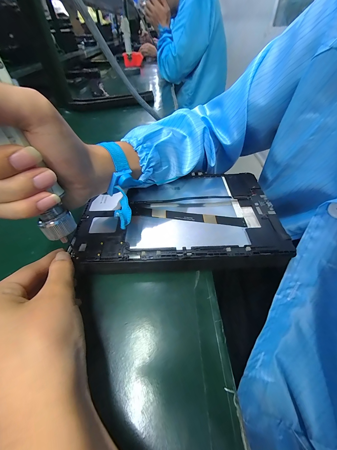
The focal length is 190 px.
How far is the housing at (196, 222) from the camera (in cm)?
24.4
